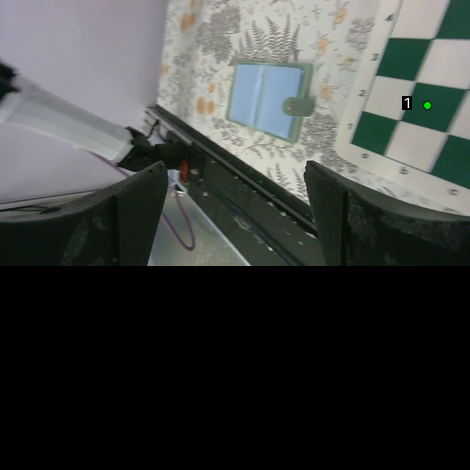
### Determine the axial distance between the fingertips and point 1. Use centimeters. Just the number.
7.3

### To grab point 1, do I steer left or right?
right

